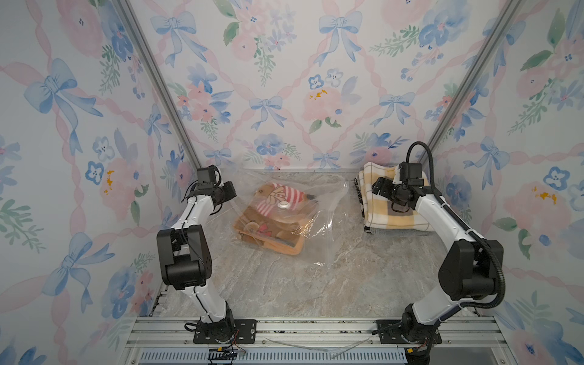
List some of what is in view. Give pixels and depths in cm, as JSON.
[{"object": "clear plastic vacuum bag", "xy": [298, 217], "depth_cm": 84.9}, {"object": "aluminium base rail", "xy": [279, 340], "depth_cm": 74.7}, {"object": "white round bag valve", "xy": [281, 204], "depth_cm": 92.5}]
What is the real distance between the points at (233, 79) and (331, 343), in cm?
103.2
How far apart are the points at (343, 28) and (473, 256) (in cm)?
78.8
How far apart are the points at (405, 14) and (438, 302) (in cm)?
87.9
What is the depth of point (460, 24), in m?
0.759
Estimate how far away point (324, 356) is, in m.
0.715
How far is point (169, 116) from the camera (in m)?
0.974
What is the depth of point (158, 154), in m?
0.908
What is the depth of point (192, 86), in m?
0.918
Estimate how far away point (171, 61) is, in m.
0.842
